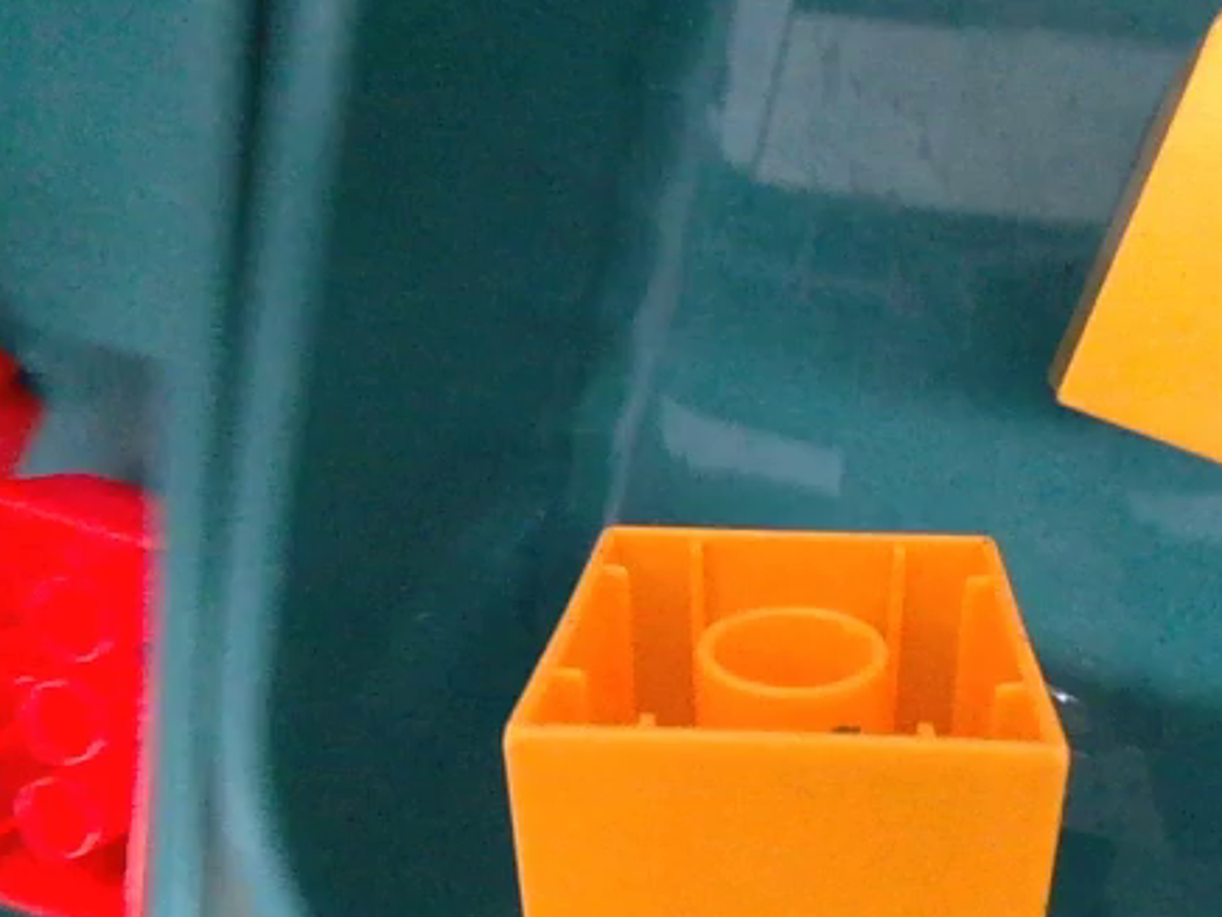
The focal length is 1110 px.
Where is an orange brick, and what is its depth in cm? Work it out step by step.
Position in the image: (786, 747)
Endpoints: (519, 857), (1048, 872)
Size in pixels = sqrt((1048 - 519)^2 + (872 - 857)^2) = 529 px
Actual size: about 3.1 cm
Distance from the camera = focal length * actual size / size in pixels = 1110 * 3.1 / 529 = 6.5 cm
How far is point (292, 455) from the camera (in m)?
0.104
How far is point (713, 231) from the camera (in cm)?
14.6
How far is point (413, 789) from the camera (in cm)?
13.0
